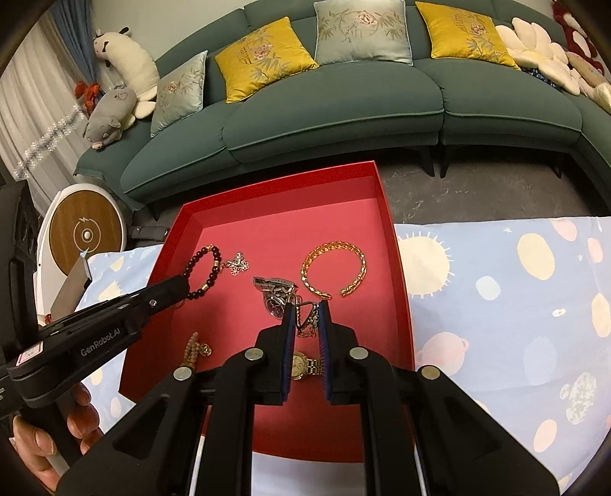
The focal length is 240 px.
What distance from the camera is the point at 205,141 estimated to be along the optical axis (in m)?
0.71

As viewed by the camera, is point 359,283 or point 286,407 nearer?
point 286,407

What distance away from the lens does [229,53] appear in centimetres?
79.0

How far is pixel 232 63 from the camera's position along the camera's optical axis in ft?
2.60

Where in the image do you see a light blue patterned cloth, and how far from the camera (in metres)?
[497, 305], 0.140 metres

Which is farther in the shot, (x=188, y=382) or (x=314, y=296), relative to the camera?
(x=314, y=296)

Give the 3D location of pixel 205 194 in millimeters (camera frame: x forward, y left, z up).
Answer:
(1168, 544, 287)

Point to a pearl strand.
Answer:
[193,349]

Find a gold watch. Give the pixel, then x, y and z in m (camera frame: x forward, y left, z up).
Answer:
(304, 364), at (0.154, 0.001, -0.085)

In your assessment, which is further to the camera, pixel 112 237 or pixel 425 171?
pixel 112 237

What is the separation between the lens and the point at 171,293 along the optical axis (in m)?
0.14

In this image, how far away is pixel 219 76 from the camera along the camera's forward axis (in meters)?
0.91

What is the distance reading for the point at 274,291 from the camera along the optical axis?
0.20m

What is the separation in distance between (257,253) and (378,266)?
4.96 inches

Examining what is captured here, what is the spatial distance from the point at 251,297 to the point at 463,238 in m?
0.21

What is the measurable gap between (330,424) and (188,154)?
2.922 ft

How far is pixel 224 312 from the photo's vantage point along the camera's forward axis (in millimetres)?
217

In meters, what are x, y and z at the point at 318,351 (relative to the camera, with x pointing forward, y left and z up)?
(0.170, -0.010, -0.081)

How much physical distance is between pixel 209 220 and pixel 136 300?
0.20 metres

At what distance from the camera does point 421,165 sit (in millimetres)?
818
